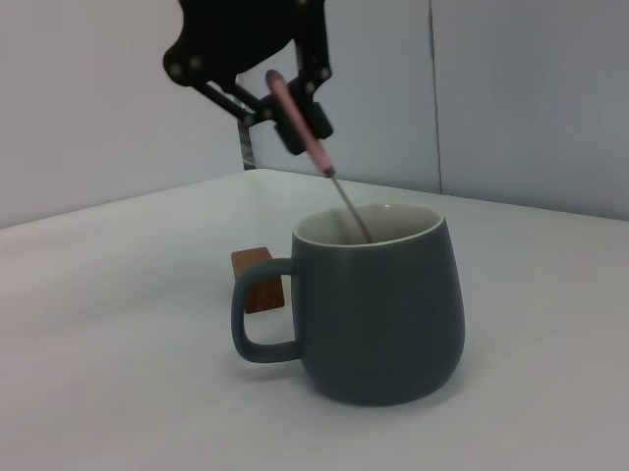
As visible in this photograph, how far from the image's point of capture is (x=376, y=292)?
10.97 inches

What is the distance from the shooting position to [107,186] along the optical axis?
858 mm

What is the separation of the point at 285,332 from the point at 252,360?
2.94 inches

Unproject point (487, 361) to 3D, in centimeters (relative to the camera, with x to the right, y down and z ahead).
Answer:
(9.2, 6.9, 33.1)

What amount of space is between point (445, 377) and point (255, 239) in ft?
1.105

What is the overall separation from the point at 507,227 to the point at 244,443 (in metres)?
0.359

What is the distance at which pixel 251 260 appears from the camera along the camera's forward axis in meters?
0.449

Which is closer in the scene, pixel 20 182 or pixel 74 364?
pixel 74 364

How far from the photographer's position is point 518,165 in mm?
608

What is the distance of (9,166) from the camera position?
2.549ft

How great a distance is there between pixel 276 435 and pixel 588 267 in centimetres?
27.9

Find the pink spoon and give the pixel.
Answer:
[313, 149]

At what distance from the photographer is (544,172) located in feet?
1.924

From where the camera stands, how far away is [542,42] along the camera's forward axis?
1.808 ft

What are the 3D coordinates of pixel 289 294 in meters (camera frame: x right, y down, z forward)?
(-0.024, 0.044, 0.454)

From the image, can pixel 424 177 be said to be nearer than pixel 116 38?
Yes

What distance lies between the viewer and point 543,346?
1.116ft

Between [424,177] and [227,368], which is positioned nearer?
[227,368]
